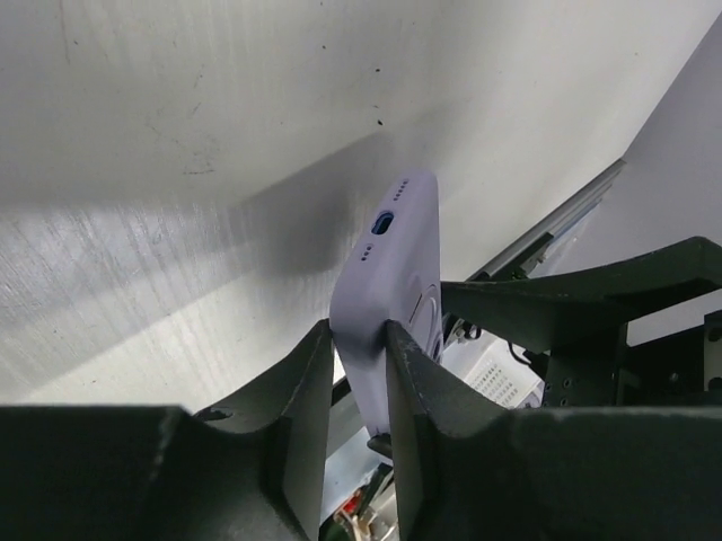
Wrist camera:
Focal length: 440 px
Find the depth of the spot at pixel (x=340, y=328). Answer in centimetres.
Around 13.8 cm.
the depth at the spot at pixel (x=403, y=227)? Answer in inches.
Roughly 6.0 in from the viewpoint.
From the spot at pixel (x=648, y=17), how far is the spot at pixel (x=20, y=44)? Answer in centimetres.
About 36.4 cm apart.
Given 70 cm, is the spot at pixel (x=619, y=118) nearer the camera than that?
Yes.
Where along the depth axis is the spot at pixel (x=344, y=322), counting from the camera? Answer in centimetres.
Close to 13.7 cm.
